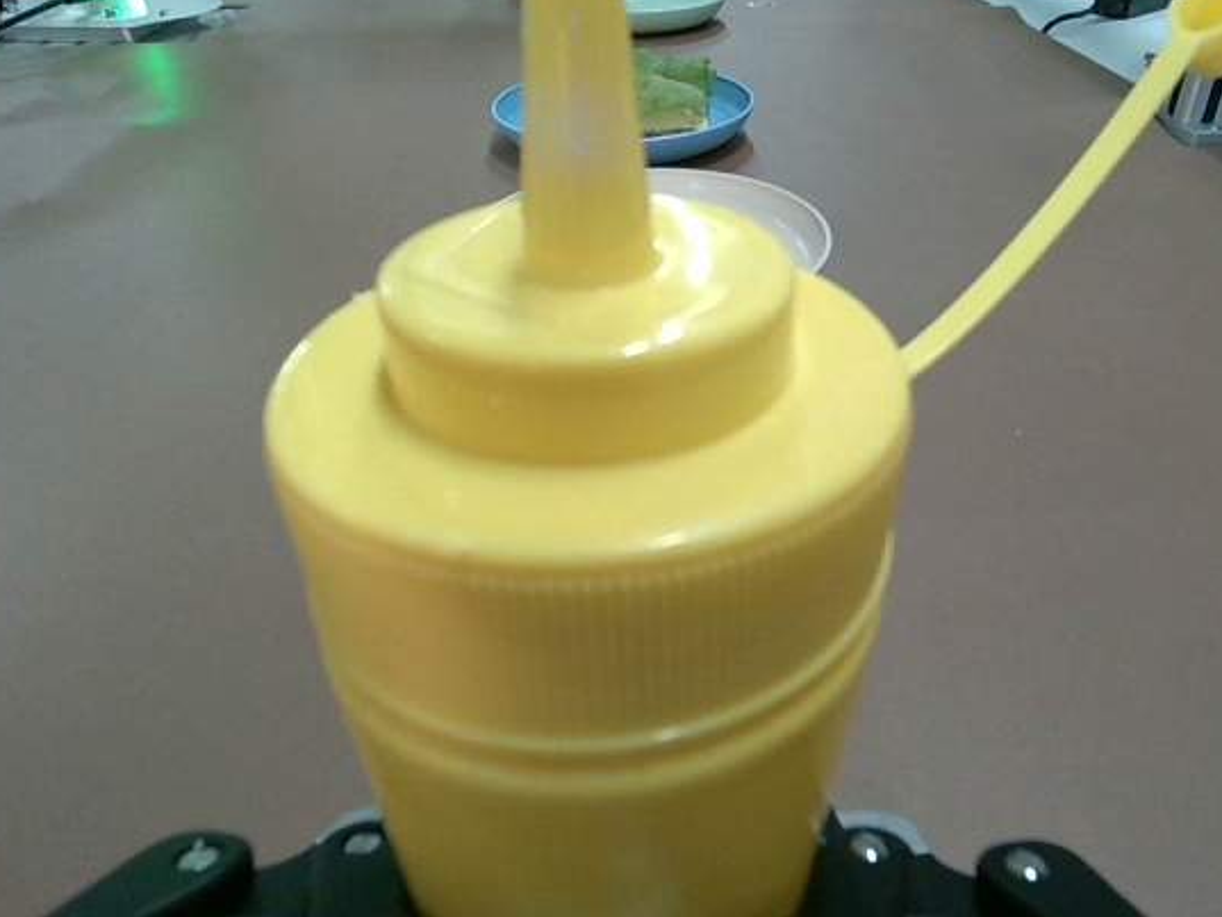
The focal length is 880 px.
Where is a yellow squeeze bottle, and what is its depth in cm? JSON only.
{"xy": [585, 463], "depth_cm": 6.5}
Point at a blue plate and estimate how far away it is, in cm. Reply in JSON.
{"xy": [731, 103], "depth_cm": 68.9}
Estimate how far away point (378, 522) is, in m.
0.06
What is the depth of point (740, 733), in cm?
7.1
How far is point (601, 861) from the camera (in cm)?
7.7
